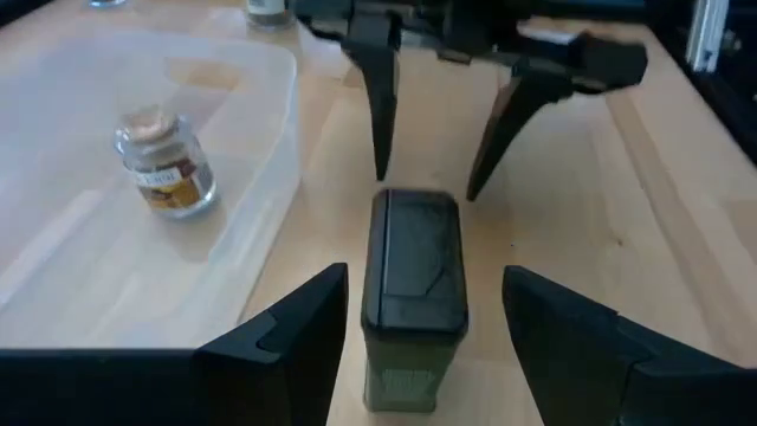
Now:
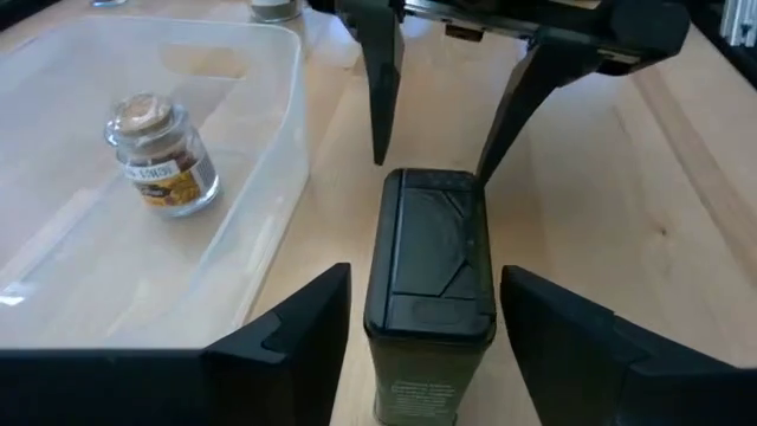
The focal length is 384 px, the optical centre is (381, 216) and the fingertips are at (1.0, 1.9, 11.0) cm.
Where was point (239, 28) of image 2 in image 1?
[239, 46]
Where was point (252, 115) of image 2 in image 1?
[248, 124]
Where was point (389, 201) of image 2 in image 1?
[378, 216]
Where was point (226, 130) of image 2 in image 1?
[223, 137]
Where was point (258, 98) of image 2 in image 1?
[256, 110]
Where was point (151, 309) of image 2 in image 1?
[154, 306]
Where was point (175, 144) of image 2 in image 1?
[178, 153]
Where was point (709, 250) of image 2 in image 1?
[656, 258]
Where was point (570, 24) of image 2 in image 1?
[547, 55]
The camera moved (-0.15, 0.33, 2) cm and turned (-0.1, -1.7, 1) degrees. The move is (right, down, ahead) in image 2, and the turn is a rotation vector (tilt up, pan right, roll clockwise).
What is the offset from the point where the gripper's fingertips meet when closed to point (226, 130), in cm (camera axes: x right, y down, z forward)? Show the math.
Same point in image 1: (223, 137)
Lens distortion: small
Without the rotation = (223, 137) rotated by (0.1, 1.7, -1) degrees = (235, 140)
Shift in y = 140 − 130 = 10 px
Pixels from centre = 140 − 216 = -76 px
Depth = (focal length × move down − pixels from centre × move ahead) ÷ shift = (384 × 0.33 − (-76) × 2) ÷ 10 = (126.72 − (-152)) ÷ 10 = 278.72 ÷ 10 = 27.9 cm
Right of the camera = (x − centre x) × depth ÷ focal length = (226 − 381) × 27.9 ÷ 384 = -11.3 cm
Down from the camera = (y − centre y) × depth ÷ focal length = (130 − 216) × 27.9 ÷ 384 = -6.2 cm
Offset = (right, down, depth) − fingertips = (-11.3, -6.2, 27.9) − (1.0, 1.9, 11.0) = (-12.3, -8.1, 16.9) cm
Would closing now pinch that exact spot? no
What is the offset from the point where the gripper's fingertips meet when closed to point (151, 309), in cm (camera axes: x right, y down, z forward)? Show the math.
Same point in image 1: (154, 306)
Lens distortion: small
Without the rotation = (154, 306) rotated by (0.1, 1.7, -1) degrees = (171, 308)
Shift in x = 171 − 151 = 20 px
Pixels from centre = 171 − 381 = -210 px
Depth = (focal length × move right − pixels from centre × move ahead) ÷ shift = (384 × (-0.15) − (-210) × 2) ÷ 20 = (-57.6 − (-420)) ÷ 20 = 362.4 ÷ 20 = 18.1 cm
Right of the camera ≈ -11.0 cm
Down from the camera ≈ 4.4 cm
Offset = (right, down, depth) − fingertips = (-11.0, 4.4, 18.1) − (1.0, 1.9, 11.0) = (-12.0, 2.5, 7.1) cm
Would closing now pinch that exact spot? no
